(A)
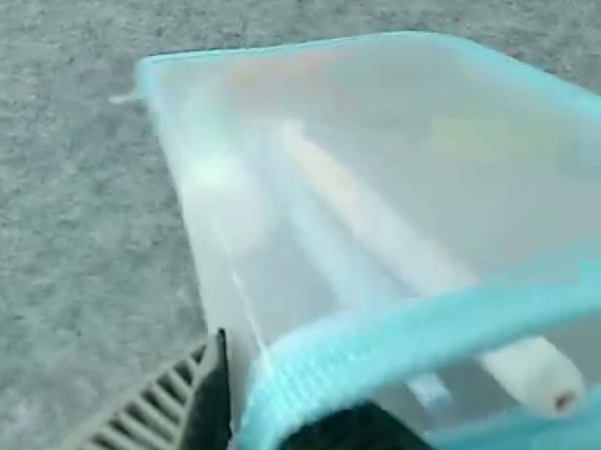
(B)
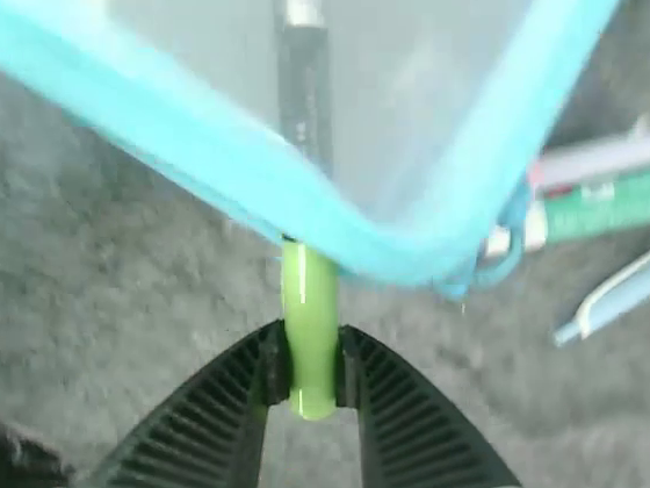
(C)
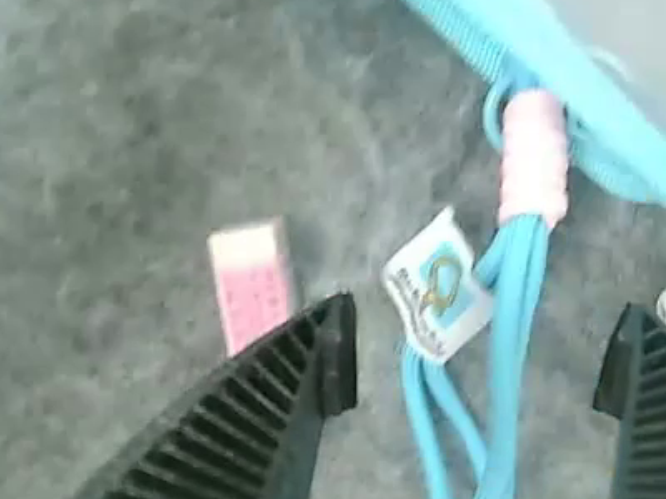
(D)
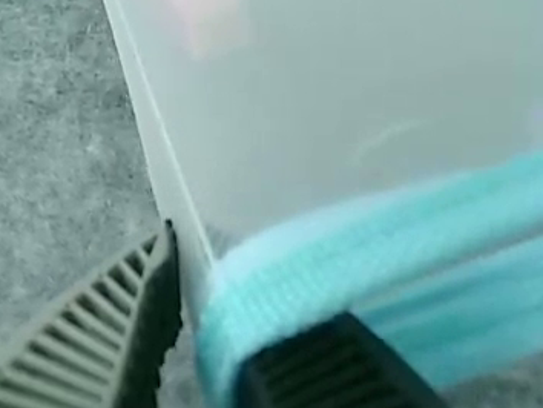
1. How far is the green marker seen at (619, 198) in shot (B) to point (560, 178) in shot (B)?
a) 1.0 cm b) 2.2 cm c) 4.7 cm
b)
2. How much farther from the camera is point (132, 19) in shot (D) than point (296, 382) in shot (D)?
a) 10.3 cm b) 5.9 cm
a)
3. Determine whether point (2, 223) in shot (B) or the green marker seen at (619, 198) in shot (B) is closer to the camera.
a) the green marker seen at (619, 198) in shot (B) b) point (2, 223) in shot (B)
a)
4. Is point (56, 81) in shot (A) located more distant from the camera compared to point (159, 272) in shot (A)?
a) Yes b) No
a)
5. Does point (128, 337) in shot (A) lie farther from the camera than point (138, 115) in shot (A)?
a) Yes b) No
b)
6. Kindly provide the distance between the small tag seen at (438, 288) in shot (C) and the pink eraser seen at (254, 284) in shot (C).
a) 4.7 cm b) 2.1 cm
a)
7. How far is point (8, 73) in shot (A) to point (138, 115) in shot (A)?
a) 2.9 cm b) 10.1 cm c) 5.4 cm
c)
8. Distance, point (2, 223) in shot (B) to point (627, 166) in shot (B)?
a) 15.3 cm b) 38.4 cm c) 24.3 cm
c)
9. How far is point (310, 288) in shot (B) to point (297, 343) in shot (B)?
1.5 cm.
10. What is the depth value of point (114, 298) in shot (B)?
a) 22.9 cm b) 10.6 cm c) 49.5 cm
a)
